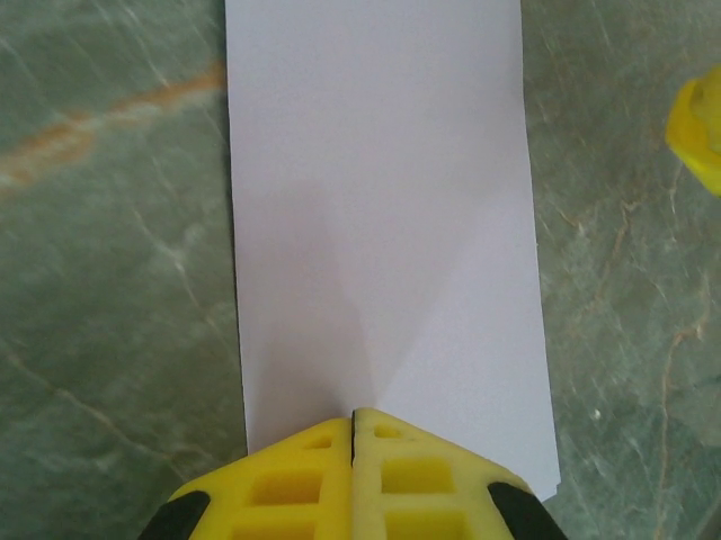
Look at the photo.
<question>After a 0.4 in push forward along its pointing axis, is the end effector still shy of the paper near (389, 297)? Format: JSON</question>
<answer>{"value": true}</answer>
